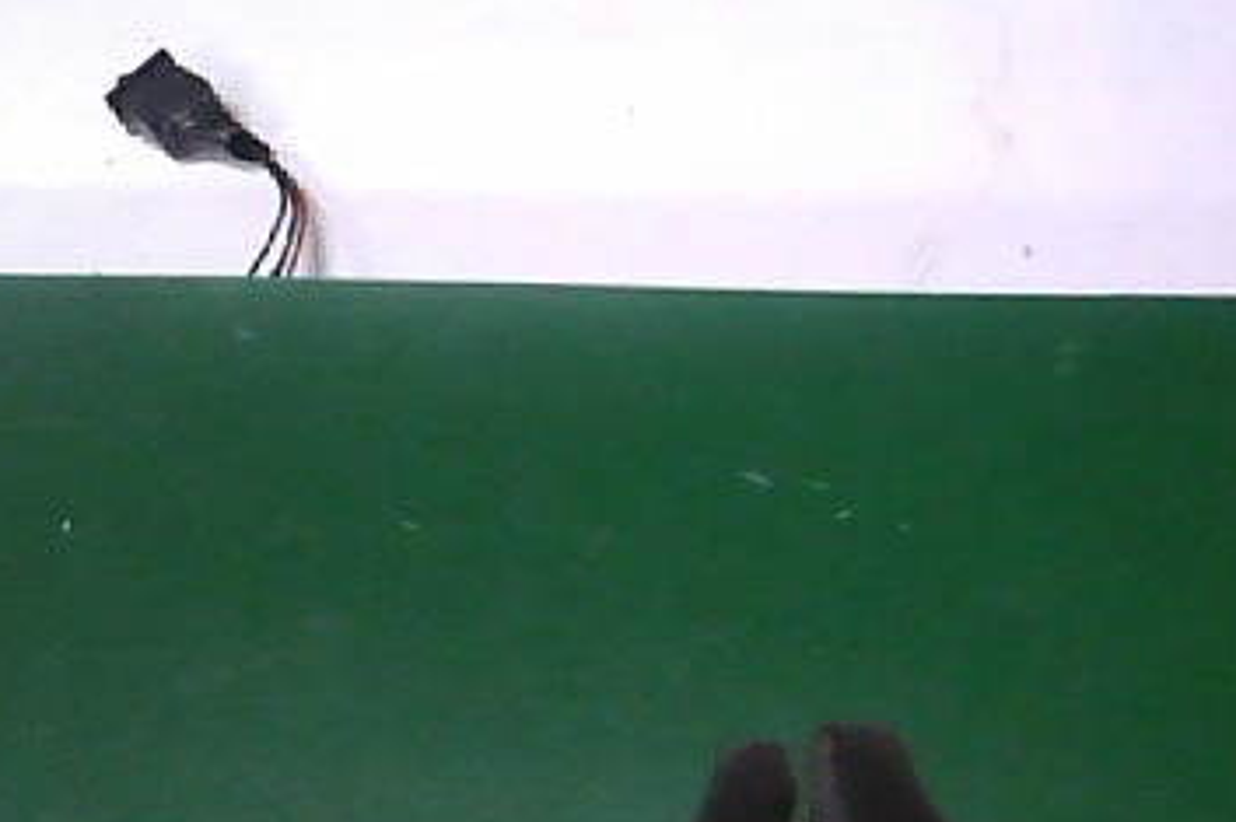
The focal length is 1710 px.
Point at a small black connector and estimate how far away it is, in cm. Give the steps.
Location: (166, 106)
Opposite edges: (128, 78), (244, 162)
Span in pixels = sqrt((244 - 128)**2 + (162 - 78)**2) = 143 px
Physical span ~ 3.6 cm
Depth = focal length * physical span / span in pixels = 1710 * 3.6 / 143 = 43.0 cm
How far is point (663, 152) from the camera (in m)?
0.420
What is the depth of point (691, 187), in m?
0.414
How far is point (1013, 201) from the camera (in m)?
0.402
